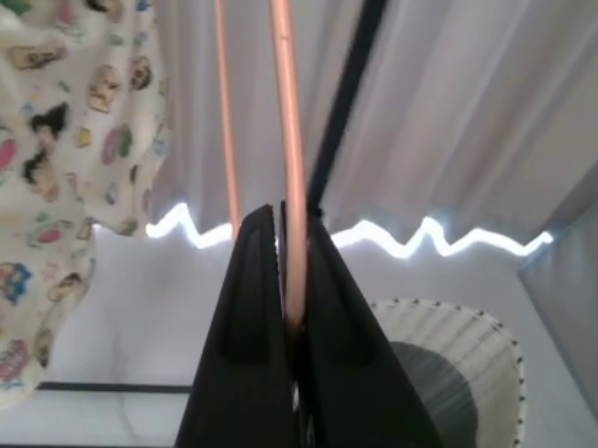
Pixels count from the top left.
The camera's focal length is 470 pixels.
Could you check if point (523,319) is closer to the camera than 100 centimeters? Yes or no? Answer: No.
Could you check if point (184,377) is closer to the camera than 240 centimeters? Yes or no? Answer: Yes.
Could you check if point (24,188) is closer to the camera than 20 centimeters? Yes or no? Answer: No.
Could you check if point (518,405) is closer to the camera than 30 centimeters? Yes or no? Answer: No.
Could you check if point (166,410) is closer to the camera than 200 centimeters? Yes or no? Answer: Yes.
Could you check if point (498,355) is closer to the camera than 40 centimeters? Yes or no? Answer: No.
